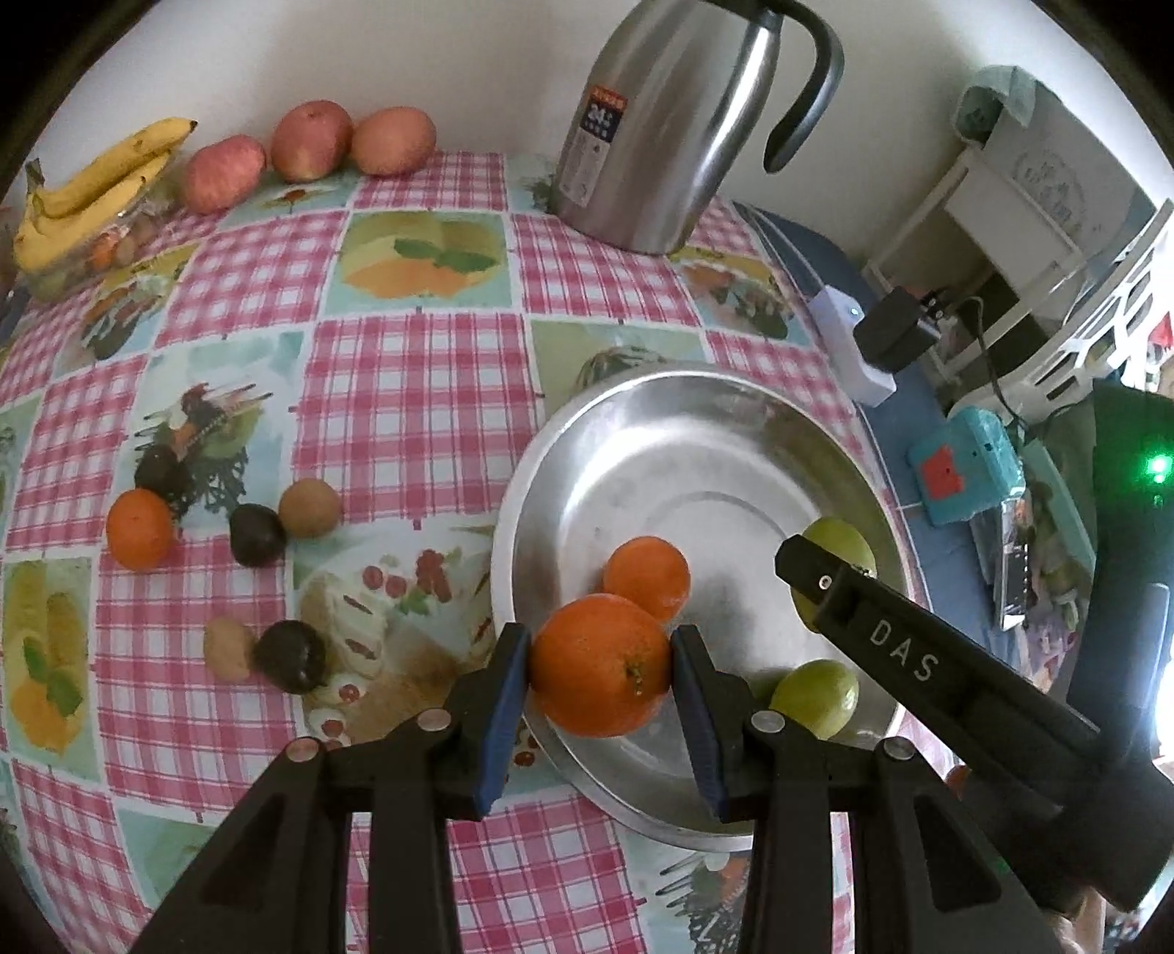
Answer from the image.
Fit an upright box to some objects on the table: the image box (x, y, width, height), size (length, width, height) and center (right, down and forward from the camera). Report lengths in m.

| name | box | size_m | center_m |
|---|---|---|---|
| black round fruit | [252, 619, 75, 76] | [0.030, 0.026, 0.019] | [-0.112, 0.065, 0.134] |
| black round fruit | [229, 503, 58, 64] | [0.025, 0.023, 0.020] | [-0.133, 0.023, 0.148] |

